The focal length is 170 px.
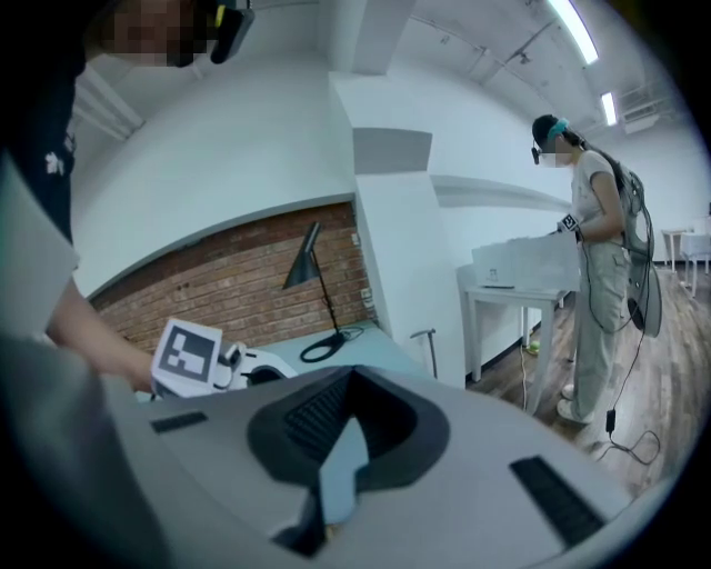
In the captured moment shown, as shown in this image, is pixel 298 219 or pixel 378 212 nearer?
pixel 378 212

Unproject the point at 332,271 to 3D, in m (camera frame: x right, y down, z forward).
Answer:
(-0.133, -0.069, 0.874)

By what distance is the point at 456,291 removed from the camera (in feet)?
2.621

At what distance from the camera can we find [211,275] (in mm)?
744

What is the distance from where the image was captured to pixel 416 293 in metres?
0.755

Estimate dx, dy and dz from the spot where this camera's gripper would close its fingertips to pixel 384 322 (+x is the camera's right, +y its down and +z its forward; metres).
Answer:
(0.140, 0.135, 0.704)

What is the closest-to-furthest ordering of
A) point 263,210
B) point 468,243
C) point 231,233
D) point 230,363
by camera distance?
point 230,363, point 263,210, point 231,233, point 468,243

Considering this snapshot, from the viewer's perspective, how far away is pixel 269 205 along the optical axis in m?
0.671

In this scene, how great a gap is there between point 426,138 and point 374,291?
2.658 feet

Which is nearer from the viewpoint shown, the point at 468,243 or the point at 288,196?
the point at 288,196

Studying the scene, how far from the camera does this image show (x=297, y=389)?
0.229 ft

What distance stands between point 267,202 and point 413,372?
864mm

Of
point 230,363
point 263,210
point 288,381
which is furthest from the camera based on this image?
point 263,210

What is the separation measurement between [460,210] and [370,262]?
2.693ft

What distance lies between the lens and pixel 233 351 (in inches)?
6.27

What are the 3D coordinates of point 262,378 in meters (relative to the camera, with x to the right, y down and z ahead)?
(-0.128, 0.126, 0.191)

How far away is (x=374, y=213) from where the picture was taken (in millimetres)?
713

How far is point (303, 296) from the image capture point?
2.780 feet

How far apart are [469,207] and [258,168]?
137.5 centimetres

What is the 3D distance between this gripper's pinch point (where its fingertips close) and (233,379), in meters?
0.162

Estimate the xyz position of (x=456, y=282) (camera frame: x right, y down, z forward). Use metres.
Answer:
(0.508, -0.010, 0.797)

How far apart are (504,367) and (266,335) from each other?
5.876ft

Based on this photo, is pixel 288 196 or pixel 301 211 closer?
pixel 288 196

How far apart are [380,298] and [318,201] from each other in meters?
0.558

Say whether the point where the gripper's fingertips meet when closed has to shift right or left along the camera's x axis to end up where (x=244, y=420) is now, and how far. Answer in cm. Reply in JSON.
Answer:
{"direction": "left", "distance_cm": 3.1}

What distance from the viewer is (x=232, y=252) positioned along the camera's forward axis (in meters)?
0.766

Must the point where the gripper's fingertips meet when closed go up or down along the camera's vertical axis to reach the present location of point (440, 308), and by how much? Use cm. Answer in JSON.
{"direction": "down", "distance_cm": 6.5}
